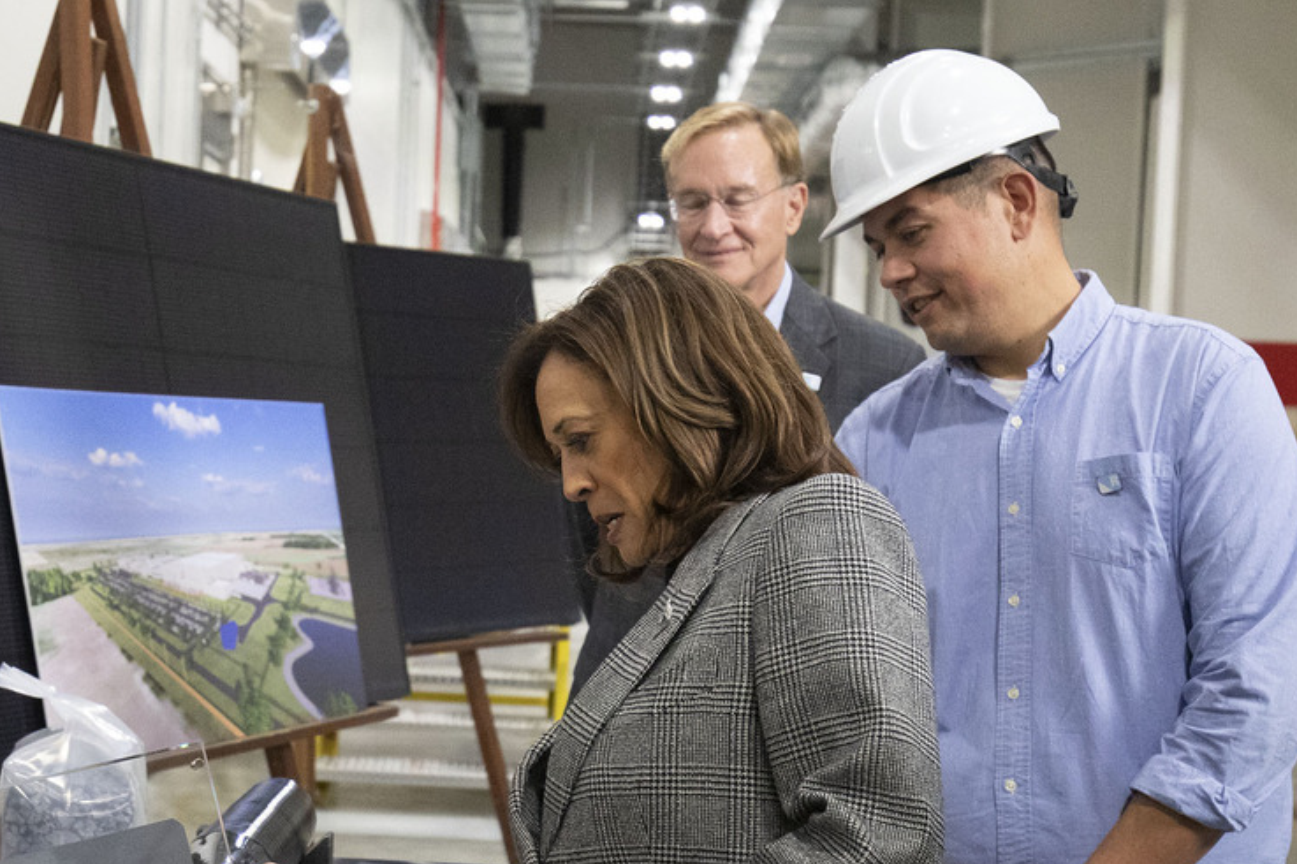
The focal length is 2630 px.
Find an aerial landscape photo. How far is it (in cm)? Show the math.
Position in the image: (182, 558)
Opposite edges: (9, 386), (324, 717)
Size in the image = √((324 - 9)² + (717 - 386)²) = 457 px
Physical size ≈ 61.7 cm
Depth = focal length × physical size / size in the image = 2630 × 61.7 / 457 = 355.1 cm
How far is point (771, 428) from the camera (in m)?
2.205
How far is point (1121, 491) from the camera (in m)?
2.633
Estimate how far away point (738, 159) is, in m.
4.081
